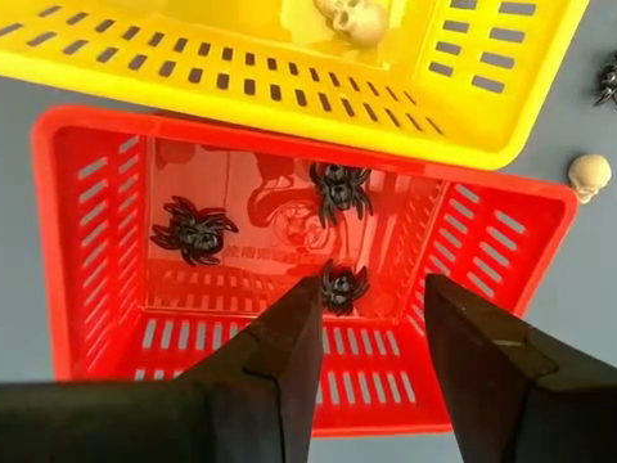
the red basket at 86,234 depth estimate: 123 millimeters.
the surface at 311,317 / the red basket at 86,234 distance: 77 millimeters.
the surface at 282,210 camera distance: 177 millimeters.
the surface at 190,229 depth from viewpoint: 170 millimeters.
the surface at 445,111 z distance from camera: 137 millimeters.
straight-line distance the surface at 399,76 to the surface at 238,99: 78 millimeters.
